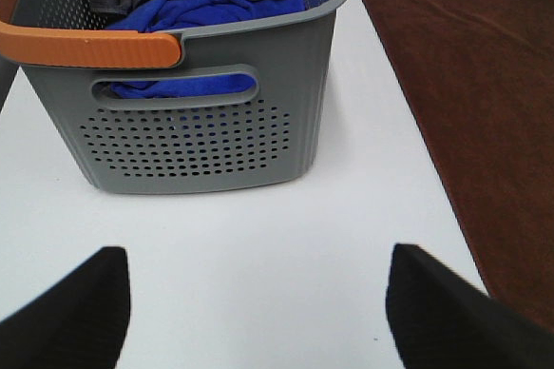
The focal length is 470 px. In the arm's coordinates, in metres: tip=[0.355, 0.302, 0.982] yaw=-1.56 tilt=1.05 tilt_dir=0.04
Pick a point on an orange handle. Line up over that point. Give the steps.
Orange handle: at (61, 37)
Going straight down, the gripper lands: below the picture
Offset right in the picture ≈ -0.125 m
Offset up in the picture ≈ 0.195 m
Picture right, in the arm's axes = (cos(yaw), sin(yaw)) = (cos(-1.56), sin(-1.56)) = (0.011, -1.000)
Picture up, in the arm's axes = (-sin(yaw), cos(yaw)) = (1.000, 0.011)
Move = offset right · picture right + offset up · picture up = -0.125 · (0.011, -1.000) + 0.195 · (1.000, 0.011) = (0.194, 0.127) m
New position = tip + move = (0.355, 0.302) + (0.194, 0.127) = (0.549, 0.429) m
Length of the move = √(0.194² + 0.127²) = 0.232 m
Already lined up (within 0.02 m)? 0.232 ≥ 0.02, so no
